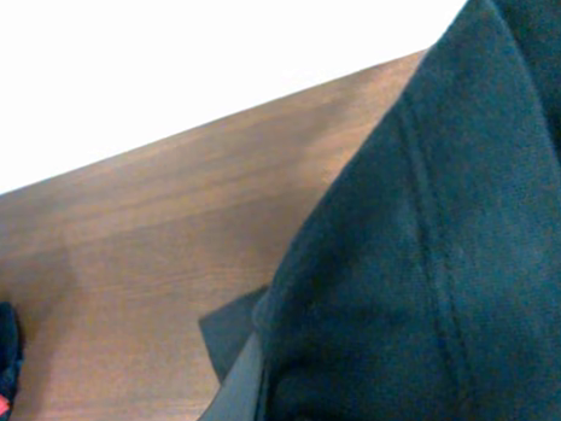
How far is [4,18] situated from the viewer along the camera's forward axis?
16.16 inches

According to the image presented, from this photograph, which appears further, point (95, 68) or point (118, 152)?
point (118, 152)

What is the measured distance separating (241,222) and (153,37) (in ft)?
0.780

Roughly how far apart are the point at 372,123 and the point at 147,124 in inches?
13.13

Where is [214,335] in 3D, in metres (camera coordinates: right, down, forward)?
(-0.077, 0.146, 0.455)

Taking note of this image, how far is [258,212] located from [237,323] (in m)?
0.135

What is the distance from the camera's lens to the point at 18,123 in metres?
0.574

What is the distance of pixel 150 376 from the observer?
1.556ft

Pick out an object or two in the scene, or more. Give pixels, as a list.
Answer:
- cloth [451, 270]

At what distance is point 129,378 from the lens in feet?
1.597

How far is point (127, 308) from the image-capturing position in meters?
0.527

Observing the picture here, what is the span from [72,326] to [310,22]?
1.695 ft

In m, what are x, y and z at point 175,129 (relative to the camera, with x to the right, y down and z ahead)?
(-0.162, -0.125, 0.602)

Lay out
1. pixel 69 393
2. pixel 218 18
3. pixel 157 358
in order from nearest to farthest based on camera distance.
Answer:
1. pixel 218 18
2. pixel 157 358
3. pixel 69 393

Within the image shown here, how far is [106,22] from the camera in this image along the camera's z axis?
1.375ft

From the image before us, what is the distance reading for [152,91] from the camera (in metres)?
0.520

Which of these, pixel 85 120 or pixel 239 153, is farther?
pixel 85 120

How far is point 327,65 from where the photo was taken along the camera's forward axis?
489 mm
